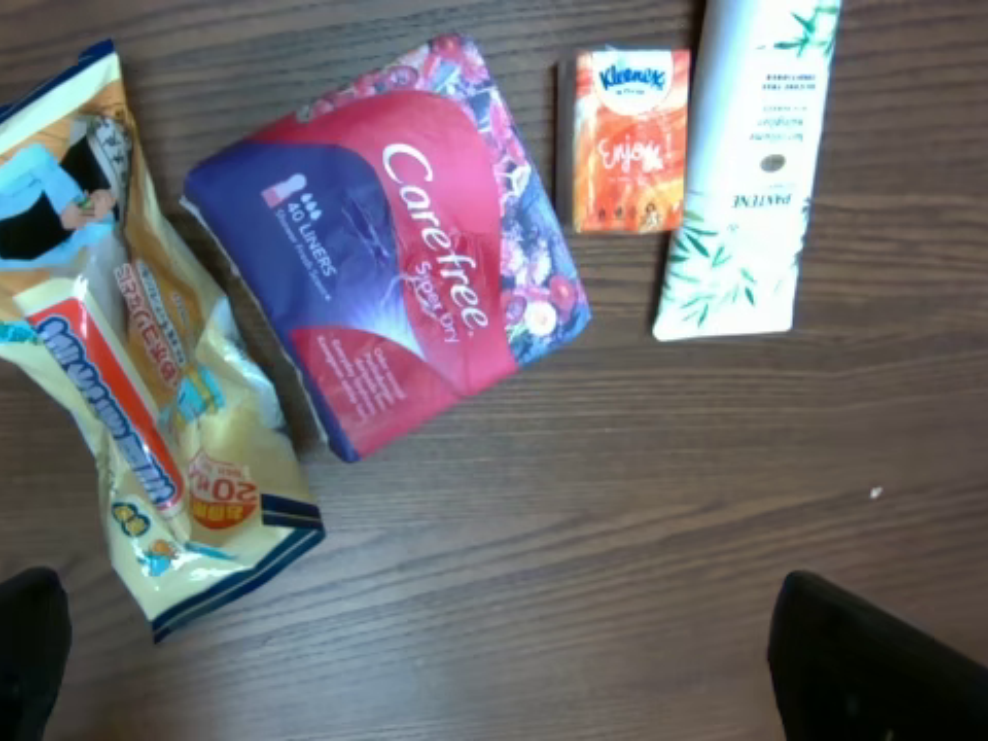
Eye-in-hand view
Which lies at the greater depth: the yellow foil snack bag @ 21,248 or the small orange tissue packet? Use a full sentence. Given the yellow foil snack bag @ 21,248 and the small orange tissue packet, the farther one from the lens is the small orange tissue packet.
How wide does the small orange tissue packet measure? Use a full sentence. The estimated width of the small orange tissue packet is 2.1 in.
